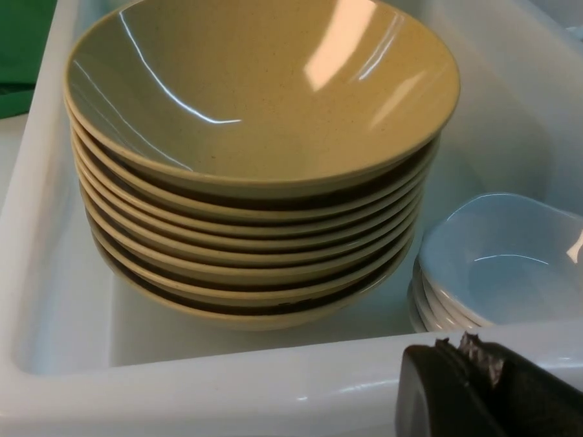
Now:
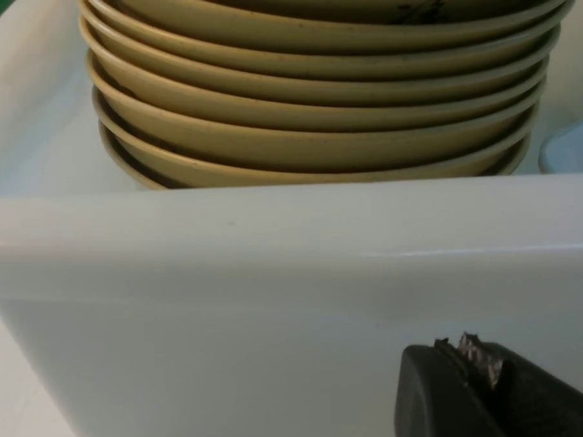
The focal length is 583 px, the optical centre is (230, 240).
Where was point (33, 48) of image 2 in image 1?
[47, 199]
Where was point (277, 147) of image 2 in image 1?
[235, 278]
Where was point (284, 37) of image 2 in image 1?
[236, 217]
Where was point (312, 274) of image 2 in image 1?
[265, 416]
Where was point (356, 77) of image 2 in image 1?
[286, 236]
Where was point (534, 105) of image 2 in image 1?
[413, 219]
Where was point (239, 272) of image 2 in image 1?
[224, 417]
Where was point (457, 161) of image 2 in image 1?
[359, 273]
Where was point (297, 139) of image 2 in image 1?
[249, 274]
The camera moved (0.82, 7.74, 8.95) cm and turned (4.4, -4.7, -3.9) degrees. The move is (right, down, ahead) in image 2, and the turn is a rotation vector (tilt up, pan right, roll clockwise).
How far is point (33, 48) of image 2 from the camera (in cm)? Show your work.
Same point in image 1: (47, 199)
Lens distortion: small
With the camera's turn undone = (47, 199) rotated by (-4.4, 4.7, 3.9) degrees = (100, 234)
Shift in y = 234 - 48 = 186 px
Pixels from centre = 234 - 240 = -6 px
Depth = (focal length * move down - pixels from centre * move ahead) / shift = (583 * 7.74 - (-6) * 8.95) / 186 = (4512.42 - (-53.7)) / 186 = 4566.12 / 186 = 24.5 cm
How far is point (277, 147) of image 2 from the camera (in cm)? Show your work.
Same point in image 1: (235, 278)
Lens distortion: small
With the camera's turn undone = (235, 278) rotated by (-4.4, 4.7, 3.9) degrees = (279, 325)
Shift in y = 325 - 147 = 178 px
Pixels from centre = 325 - 240 = 85 px
Depth = (focal length * move down - pixels from centre * move ahead) / shift = (583 * 7.74 - 85 * 8.95) / 178 = (4512.42 - 760.75) / 178 = 3751.67 / 178 = 21.1 cm
